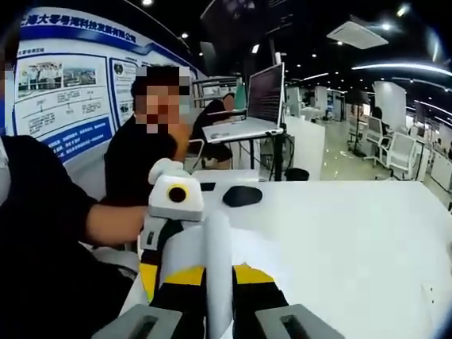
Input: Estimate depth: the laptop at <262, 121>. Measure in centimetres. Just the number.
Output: 62
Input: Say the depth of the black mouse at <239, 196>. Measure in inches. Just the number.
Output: 17
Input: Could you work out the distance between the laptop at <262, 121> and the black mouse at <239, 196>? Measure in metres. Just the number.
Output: 0.37
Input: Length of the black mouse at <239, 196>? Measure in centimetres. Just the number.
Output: 10
